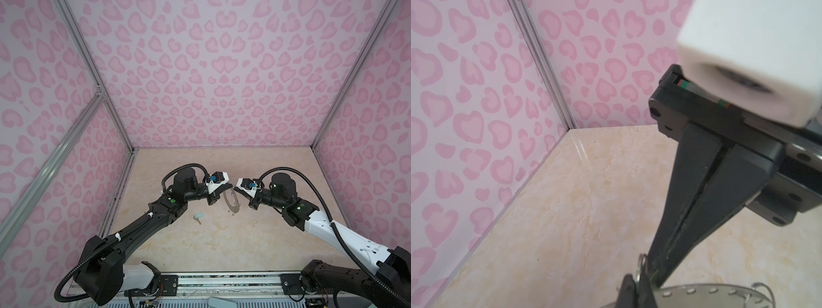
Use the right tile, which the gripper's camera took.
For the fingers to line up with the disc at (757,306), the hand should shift 2in right.
